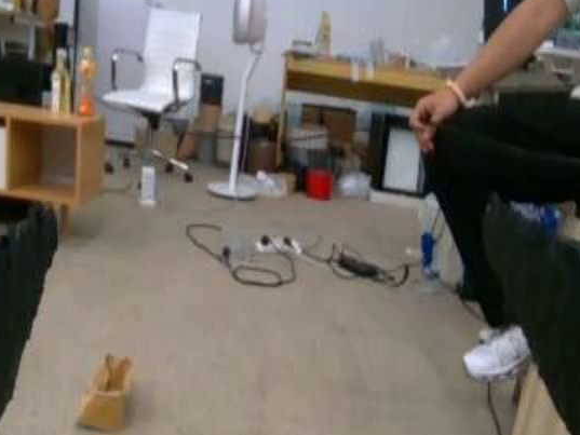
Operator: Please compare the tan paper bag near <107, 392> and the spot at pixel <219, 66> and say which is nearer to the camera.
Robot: The tan paper bag near <107, 392>, I think.
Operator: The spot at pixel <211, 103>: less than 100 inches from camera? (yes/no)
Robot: No.
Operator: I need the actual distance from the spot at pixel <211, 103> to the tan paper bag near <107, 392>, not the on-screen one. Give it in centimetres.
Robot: Roughly 348.5 centimetres.
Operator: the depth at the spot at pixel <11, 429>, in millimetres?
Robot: The spot at pixel <11, 429> sits about 978 millimetres away.
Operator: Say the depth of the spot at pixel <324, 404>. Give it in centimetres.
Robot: 130.8 centimetres from the camera.
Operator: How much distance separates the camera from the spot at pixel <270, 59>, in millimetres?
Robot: 4699 millimetres, roughly.
